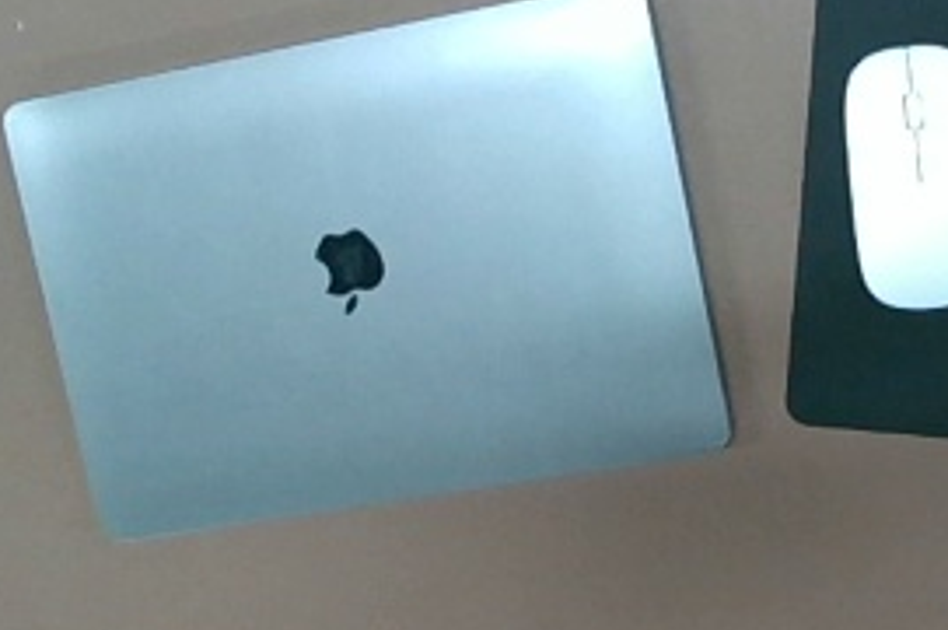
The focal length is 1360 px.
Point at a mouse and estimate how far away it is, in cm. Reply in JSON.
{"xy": [921, 204], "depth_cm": 58.1}
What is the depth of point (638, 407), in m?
0.599
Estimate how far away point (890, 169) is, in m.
0.580
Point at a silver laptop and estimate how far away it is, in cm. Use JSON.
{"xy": [372, 267], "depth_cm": 60.3}
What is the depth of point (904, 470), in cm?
59.8
